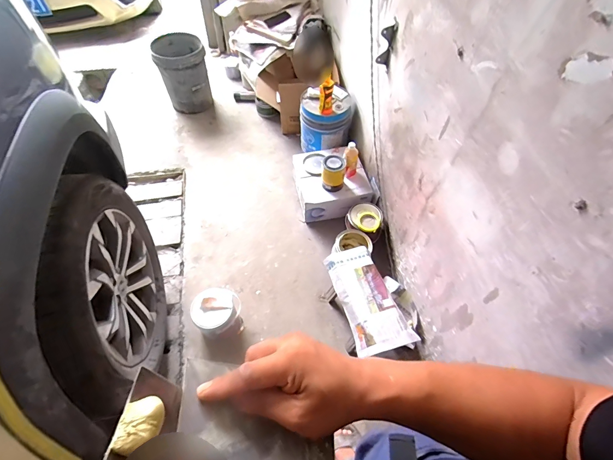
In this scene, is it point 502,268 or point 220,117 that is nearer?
point 502,268

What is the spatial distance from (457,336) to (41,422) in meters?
1.054

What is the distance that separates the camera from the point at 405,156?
3.976ft

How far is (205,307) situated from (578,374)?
106.3cm

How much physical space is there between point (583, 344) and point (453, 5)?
0.831 m

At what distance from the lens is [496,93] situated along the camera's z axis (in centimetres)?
70.9

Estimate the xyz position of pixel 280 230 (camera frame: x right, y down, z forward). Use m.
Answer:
(-0.130, 0.001, 1.578)

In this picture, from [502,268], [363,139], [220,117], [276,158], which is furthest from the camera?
[220,117]

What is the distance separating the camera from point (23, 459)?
52.2 cm

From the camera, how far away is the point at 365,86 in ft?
4.754

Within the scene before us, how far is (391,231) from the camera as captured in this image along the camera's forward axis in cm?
144.2

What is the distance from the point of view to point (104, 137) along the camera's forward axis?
1.056m

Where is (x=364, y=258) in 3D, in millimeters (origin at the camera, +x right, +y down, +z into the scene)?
(221, 109, 1223)

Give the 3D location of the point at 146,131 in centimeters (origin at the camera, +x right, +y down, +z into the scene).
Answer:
(-102.9, -62.9, 206.1)

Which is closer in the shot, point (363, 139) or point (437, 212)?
point (437, 212)

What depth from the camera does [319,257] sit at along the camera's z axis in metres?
1.479

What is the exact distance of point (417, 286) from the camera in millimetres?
1270

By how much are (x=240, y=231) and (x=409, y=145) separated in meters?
0.879

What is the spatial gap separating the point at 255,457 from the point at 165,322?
3.942 feet

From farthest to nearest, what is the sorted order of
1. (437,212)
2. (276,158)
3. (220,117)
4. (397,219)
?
(220,117) → (276,158) → (397,219) → (437,212)

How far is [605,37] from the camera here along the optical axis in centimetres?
48.3

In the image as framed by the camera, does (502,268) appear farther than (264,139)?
No

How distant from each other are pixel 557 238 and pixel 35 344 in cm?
99.1
